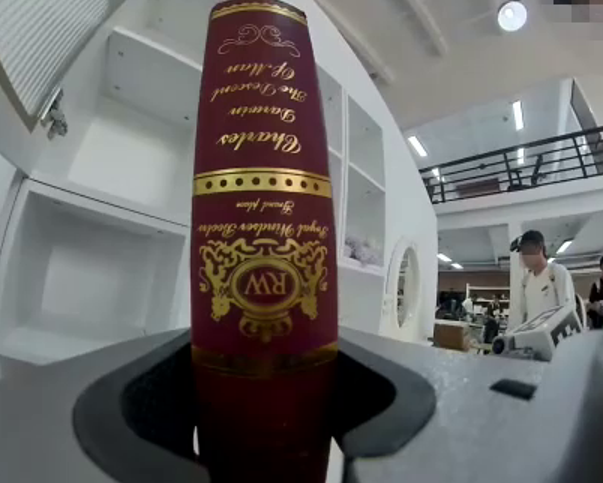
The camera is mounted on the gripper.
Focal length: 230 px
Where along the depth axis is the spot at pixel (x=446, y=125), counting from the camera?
3.688 m
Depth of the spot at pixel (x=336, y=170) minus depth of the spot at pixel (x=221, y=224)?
0.610 m
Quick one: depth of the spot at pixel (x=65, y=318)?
0.330 m
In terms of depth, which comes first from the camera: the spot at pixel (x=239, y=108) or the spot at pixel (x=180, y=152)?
The spot at pixel (x=239, y=108)
